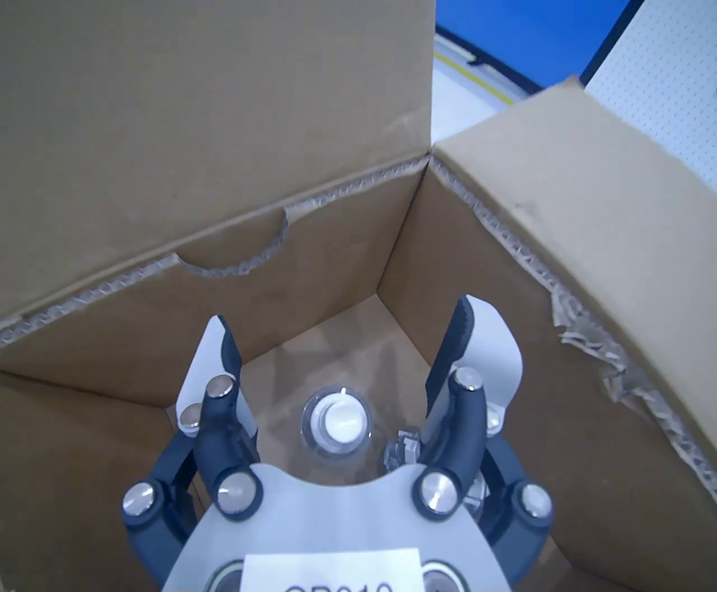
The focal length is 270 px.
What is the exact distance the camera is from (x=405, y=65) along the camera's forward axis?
0.111 meters

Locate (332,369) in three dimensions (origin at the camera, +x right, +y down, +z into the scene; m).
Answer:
(-0.018, 0.070, 0.245)

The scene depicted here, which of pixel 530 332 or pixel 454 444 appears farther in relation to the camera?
pixel 530 332

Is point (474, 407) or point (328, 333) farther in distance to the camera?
point (328, 333)

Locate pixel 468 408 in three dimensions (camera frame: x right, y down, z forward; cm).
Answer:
(3.3, 3.3, 7.6)

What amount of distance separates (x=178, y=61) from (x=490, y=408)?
0.138 m

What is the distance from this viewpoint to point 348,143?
0.121 m

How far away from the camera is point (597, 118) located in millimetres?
157

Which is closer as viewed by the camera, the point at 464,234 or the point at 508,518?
the point at 508,518

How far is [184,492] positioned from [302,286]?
0.129 meters

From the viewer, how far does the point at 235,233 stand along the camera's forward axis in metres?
0.126

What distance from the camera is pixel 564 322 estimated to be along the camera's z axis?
0.124 m

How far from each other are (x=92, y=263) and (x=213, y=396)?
7.4 centimetres

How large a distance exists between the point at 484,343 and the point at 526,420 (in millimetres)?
141

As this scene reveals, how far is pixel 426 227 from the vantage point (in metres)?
0.177

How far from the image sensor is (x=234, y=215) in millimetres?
118

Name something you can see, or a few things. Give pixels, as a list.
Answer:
- clear white-capped bottle (336, 424)

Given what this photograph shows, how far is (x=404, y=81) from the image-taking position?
0.378ft
